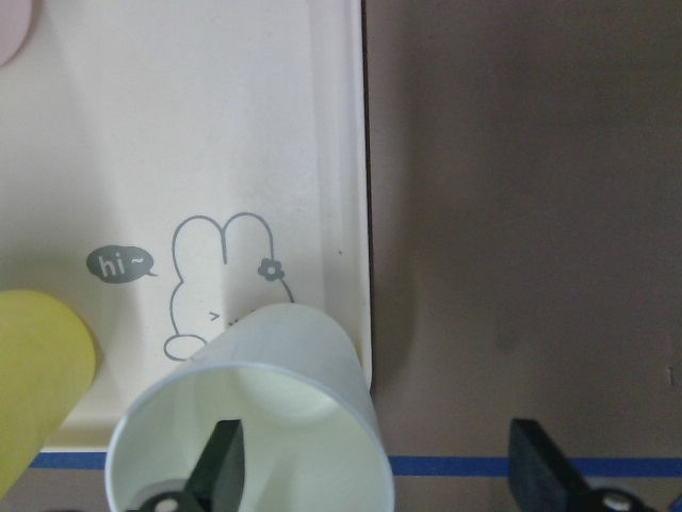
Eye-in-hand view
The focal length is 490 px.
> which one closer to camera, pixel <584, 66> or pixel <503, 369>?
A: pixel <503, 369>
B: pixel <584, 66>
B
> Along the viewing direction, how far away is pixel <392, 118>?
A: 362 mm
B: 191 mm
B
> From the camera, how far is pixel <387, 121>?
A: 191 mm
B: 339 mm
A
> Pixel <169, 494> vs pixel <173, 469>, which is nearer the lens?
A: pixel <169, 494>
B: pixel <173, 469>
A
